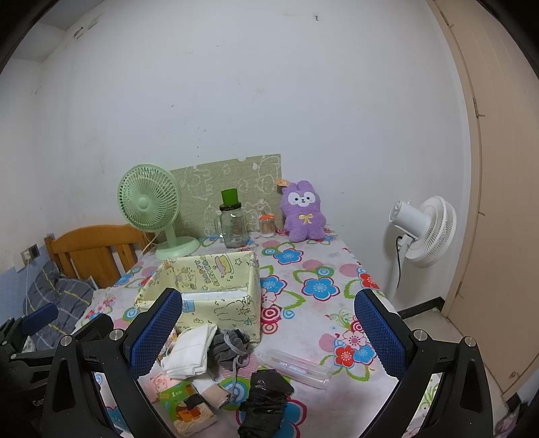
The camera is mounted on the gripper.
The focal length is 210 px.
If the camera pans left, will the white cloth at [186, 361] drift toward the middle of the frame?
Yes.
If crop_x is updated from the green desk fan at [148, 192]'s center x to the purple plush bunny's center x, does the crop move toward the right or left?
Right.
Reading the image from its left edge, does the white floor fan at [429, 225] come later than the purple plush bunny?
Yes.
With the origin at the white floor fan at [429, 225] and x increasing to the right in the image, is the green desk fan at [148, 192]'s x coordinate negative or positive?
Negative.
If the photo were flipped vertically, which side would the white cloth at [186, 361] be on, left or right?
Left.
